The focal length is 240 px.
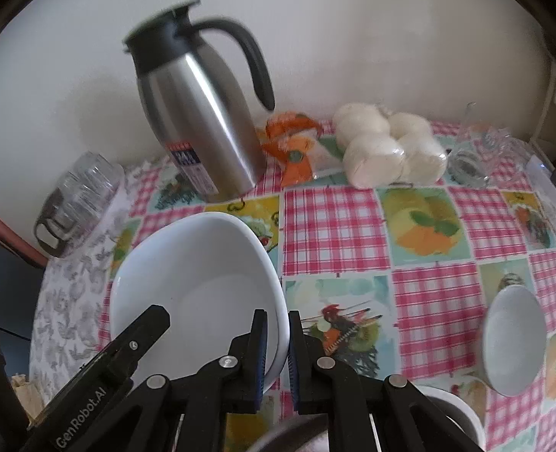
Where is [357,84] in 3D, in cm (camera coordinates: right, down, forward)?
(14.9, -27.3, 37.0)

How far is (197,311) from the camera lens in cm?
15.8

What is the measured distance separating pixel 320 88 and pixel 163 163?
346 millimetres

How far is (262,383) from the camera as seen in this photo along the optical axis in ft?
0.229

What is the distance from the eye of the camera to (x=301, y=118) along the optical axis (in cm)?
35.3

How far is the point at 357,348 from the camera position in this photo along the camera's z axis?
199 mm

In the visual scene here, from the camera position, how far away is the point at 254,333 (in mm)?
92

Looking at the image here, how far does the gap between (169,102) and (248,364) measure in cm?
26.0

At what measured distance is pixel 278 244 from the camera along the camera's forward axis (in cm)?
28.1

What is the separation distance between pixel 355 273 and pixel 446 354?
0.142 metres

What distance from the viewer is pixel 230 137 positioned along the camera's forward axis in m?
0.272

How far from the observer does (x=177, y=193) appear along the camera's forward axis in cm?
37.7

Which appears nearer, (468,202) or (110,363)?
(110,363)

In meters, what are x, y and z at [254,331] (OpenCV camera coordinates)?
(-0.010, 0.045, 0.093)

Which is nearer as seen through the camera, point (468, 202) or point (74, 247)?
point (468, 202)

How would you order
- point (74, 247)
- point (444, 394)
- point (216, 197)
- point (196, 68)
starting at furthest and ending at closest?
1. point (74, 247)
2. point (216, 197)
3. point (196, 68)
4. point (444, 394)

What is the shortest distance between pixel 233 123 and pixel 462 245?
32.2 cm

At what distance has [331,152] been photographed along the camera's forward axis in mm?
323

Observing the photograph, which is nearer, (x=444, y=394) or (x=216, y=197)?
(x=444, y=394)

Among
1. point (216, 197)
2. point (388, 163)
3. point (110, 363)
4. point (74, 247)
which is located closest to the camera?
point (110, 363)

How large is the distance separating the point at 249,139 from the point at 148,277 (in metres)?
0.226

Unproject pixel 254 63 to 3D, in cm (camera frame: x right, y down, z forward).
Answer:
(-2.2, -16.3, 19.2)

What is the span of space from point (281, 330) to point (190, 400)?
2.05 inches
